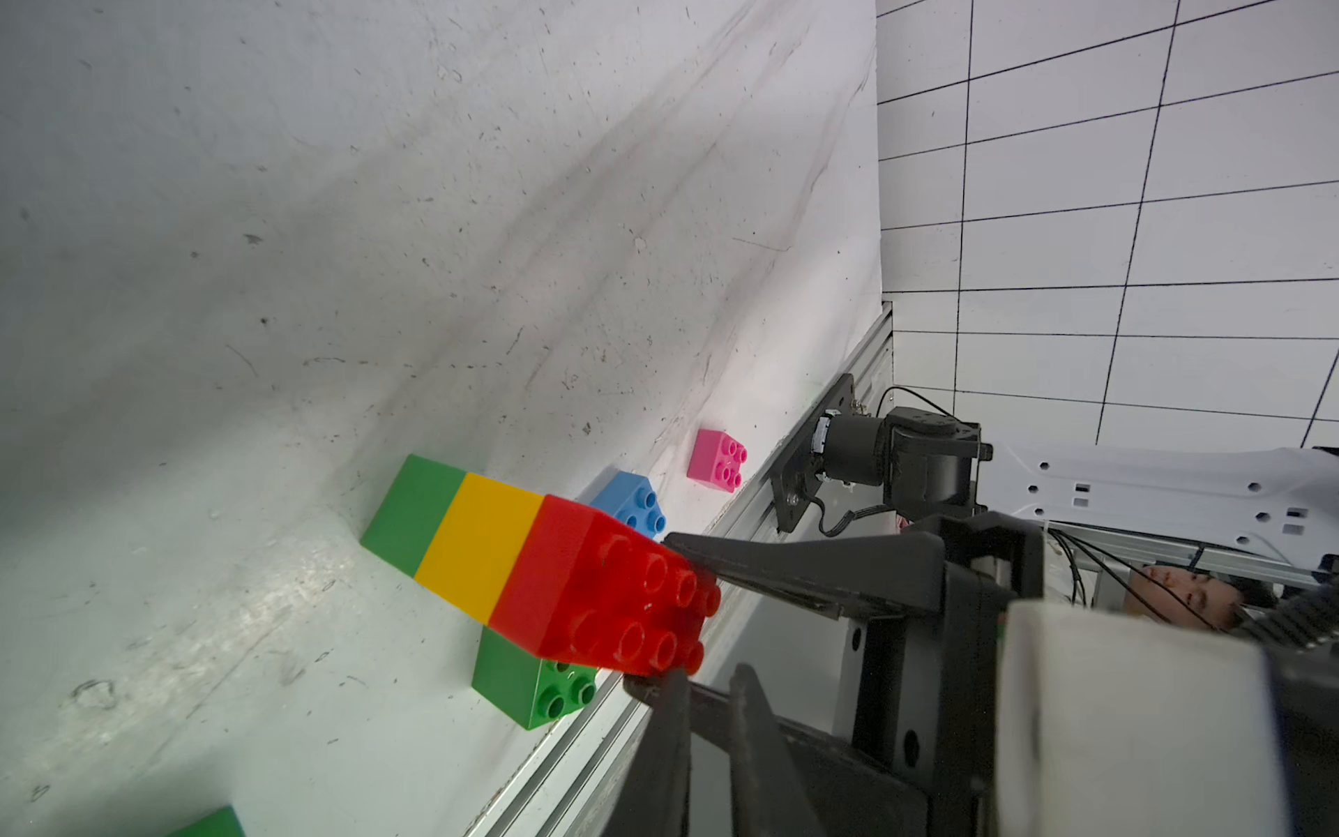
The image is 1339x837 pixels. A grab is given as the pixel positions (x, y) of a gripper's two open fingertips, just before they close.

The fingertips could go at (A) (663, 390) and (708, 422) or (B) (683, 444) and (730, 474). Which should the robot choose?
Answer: B

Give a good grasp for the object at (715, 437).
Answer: [[686, 515], [724, 407]]

